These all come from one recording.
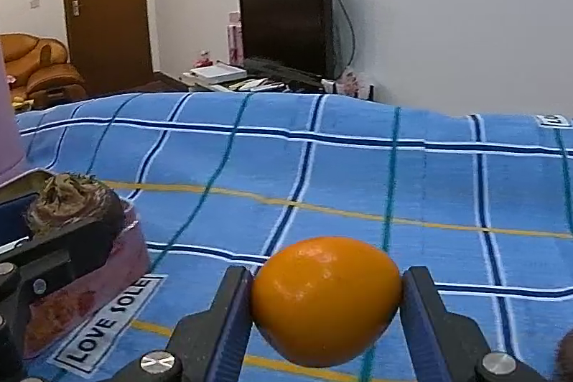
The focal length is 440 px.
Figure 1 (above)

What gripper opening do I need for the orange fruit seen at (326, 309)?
approximately 3.8 centimetres
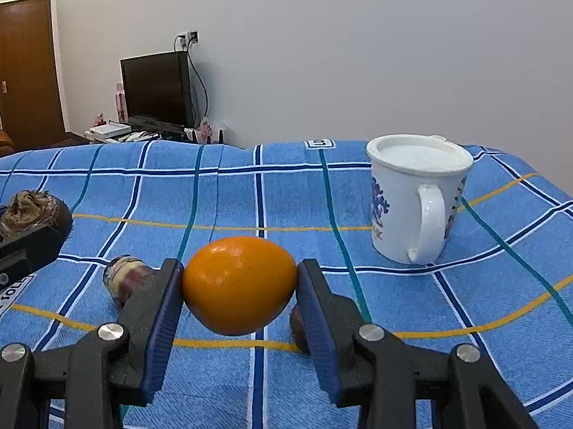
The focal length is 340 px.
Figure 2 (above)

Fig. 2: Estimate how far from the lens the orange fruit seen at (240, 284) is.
approximately 10.3 centimetres
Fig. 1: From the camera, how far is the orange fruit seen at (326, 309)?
approximately 10.2 centimetres
